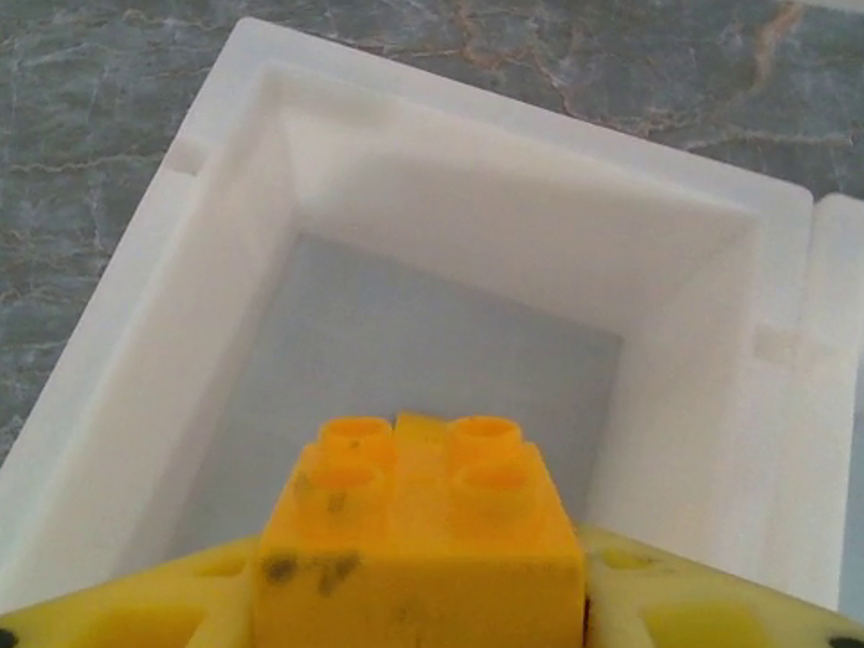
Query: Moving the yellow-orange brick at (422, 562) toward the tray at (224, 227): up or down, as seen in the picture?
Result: up
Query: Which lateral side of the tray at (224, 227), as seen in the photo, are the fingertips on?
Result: right
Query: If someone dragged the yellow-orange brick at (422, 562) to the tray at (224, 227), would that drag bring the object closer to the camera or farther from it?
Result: farther
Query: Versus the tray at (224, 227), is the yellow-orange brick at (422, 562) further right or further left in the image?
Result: right
